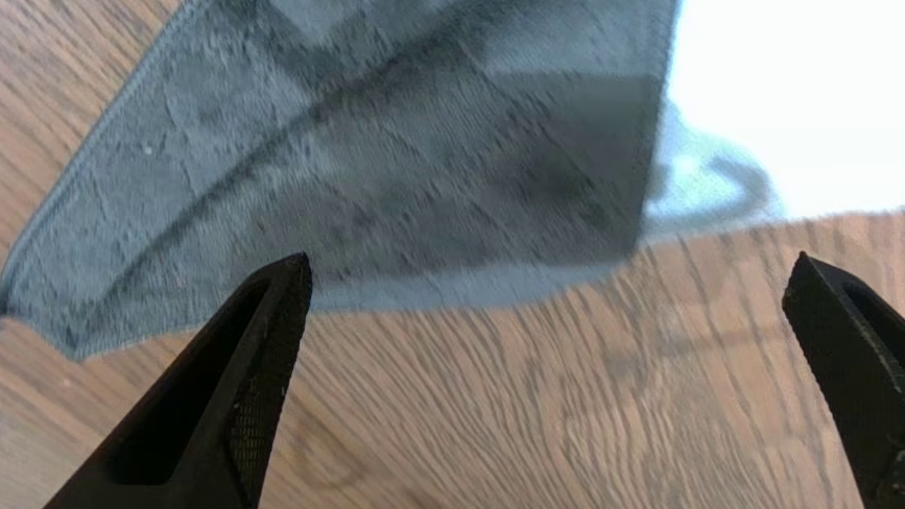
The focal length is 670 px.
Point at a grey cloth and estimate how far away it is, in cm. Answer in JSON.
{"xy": [384, 111], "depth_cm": 17.7}
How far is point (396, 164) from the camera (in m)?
0.186
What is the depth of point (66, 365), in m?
0.247
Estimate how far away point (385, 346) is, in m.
0.244
